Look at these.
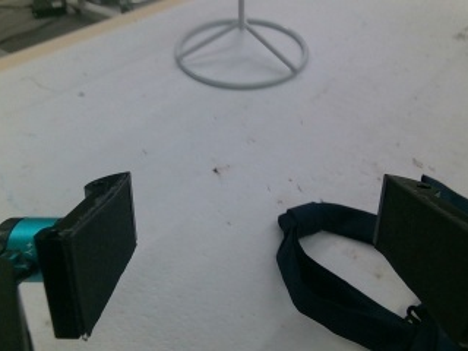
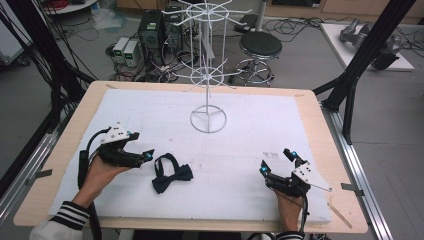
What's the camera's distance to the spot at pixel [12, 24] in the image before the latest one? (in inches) 71.2
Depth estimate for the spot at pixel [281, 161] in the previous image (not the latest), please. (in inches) 9.3
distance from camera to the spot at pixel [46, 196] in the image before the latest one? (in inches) 8.4
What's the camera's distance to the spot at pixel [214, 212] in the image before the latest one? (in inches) 8.1
